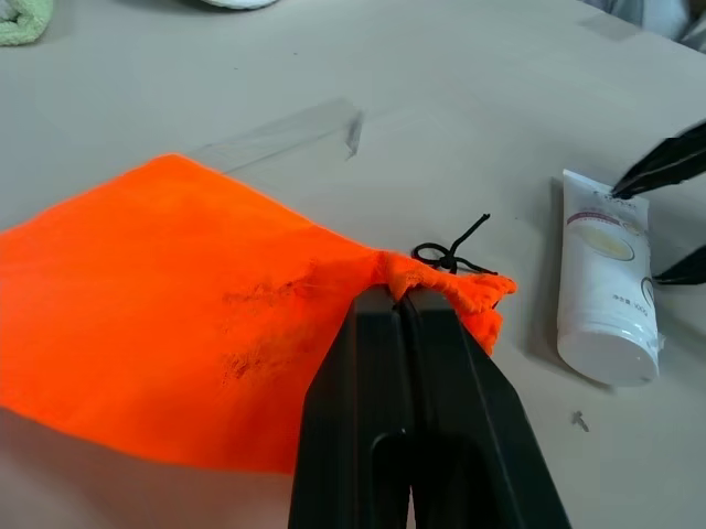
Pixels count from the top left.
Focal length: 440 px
Operator: Distance between the spot at pixel (532, 271) and the spot at pixel (151, 173) please
(Unit: m)
Robot: 0.195
Operator: Which is closest to the camera between the spot at pixel (253, 18) and the spot at pixel (663, 160)?
Robot: spot at pixel (663, 160)
Operator: How far does the camera sit from the spot at pixel (495, 378)? (Unit: m)
Robot: 0.066
Operator: Depth of the spot at pixel (331, 107) minus depth of the spot at pixel (151, 173)? (Unit: m)
Robot: 0.087
Operator: How far is it from the spot at pixel (253, 18) over to the spot at pixel (331, 107)? (Unit: m)
Robot: 0.155
Operator: Work out how far the spot at pixel (524, 272) is from the camera's viewpoint. (Unit: m)
Robot: 0.220
